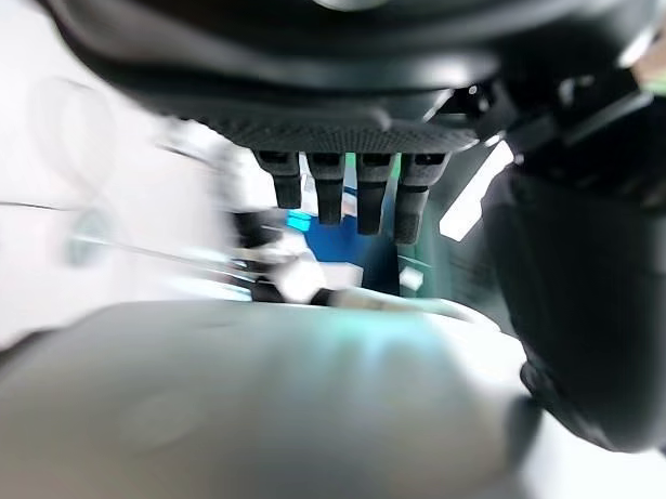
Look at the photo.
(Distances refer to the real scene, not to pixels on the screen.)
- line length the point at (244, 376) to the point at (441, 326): 5 inches
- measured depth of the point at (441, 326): 8 inches
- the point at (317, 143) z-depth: 3 inches
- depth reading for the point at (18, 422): 5 inches
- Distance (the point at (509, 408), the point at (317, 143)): 6 inches
